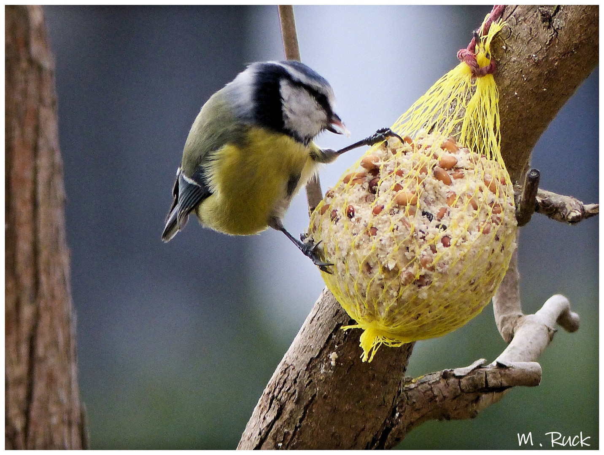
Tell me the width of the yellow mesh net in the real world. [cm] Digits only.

5.7

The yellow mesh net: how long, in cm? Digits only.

10.9

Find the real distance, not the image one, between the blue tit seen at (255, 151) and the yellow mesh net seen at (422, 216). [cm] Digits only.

8.1

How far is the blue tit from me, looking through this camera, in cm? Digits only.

31.6

